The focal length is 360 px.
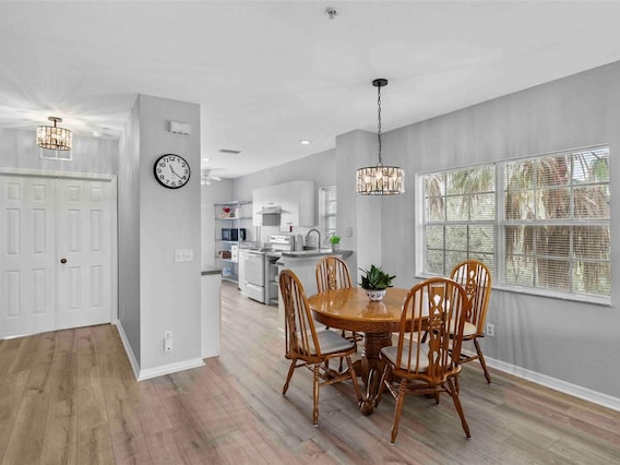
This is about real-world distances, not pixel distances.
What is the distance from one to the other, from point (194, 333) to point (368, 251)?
222cm

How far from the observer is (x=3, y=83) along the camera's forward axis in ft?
9.74

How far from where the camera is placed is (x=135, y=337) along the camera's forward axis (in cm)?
342

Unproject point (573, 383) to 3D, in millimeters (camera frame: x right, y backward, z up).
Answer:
(2105, -2804, -1206)

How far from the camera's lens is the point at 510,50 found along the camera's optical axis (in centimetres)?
246

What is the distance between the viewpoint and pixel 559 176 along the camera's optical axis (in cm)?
297

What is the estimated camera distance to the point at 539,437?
2.25m

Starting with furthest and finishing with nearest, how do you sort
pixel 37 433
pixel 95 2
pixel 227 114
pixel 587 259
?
pixel 227 114 > pixel 587 259 > pixel 37 433 > pixel 95 2

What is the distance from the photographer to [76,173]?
4.62 meters

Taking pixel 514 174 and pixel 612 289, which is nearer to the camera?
pixel 612 289

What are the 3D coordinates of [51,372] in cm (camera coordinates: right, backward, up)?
(-237, -333, -129)

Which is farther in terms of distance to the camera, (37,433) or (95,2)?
(37,433)

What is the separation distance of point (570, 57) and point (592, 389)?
8.21 ft

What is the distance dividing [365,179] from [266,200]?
4102 millimetres

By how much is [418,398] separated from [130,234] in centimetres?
318

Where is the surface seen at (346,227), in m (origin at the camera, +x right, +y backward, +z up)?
(0.47, -4.53, 0.06)

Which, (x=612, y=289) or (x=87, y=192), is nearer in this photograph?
(x=612, y=289)

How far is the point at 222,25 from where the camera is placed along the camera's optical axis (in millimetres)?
2163

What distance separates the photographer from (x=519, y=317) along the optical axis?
3174 millimetres

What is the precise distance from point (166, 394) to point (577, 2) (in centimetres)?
380

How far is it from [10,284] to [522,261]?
566cm

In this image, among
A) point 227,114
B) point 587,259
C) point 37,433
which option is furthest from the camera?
point 227,114

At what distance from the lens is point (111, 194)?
4880 millimetres
